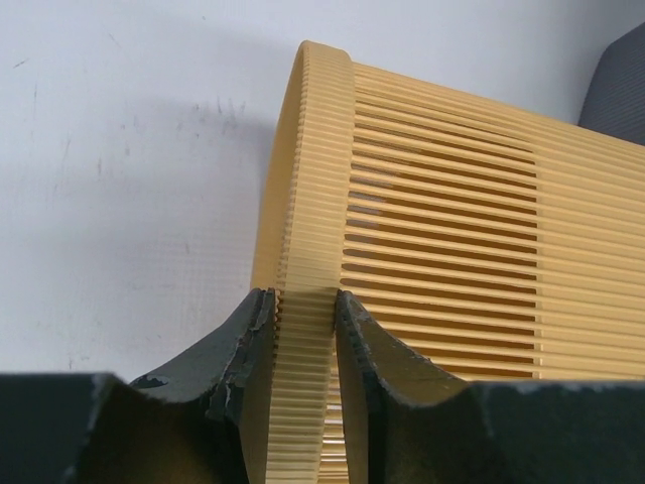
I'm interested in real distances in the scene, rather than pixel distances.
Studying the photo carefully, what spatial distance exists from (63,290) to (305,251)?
281 millimetres

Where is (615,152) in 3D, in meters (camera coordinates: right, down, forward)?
(0.142, -0.043, 0.219)

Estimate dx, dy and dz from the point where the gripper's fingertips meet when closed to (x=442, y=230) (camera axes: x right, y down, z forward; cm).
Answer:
(5.6, -2.9, 3.3)

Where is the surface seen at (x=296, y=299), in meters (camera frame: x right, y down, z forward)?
(-0.010, 0.021, 0.154)

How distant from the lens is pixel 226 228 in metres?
0.384

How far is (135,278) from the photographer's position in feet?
1.186

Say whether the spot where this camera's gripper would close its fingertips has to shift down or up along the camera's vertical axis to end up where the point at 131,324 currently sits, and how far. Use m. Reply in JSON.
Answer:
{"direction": "down", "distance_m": 0.044}

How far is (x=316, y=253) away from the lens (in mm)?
158

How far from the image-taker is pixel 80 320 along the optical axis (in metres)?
0.349

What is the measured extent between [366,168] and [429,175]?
2.9 centimetres

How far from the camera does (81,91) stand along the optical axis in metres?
0.361

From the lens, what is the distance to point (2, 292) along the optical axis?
33.6 centimetres

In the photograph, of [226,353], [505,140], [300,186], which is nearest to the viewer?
[226,353]

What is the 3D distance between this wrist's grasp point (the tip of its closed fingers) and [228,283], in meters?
0.245

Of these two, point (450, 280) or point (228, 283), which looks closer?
point (450, 280)

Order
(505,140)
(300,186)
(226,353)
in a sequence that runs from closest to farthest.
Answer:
(226,353) → (300,186) → (505,140)

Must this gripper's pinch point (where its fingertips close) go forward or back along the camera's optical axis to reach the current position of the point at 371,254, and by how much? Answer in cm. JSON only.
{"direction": "forward", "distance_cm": 2.5}

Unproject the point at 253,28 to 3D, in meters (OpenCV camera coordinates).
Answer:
(-0.064, -0.193, 0.404)

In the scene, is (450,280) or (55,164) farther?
(55,164)

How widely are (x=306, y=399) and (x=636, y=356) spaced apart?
162 millimetres

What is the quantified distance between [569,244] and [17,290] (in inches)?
14.99

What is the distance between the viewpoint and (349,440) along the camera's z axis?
0.357 feet

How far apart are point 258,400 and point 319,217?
75mm

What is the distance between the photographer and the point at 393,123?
0.587 feet

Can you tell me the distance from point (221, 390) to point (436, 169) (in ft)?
0.458

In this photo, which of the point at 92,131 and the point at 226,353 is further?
the point at 92,131

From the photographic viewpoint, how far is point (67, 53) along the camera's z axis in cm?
36.1
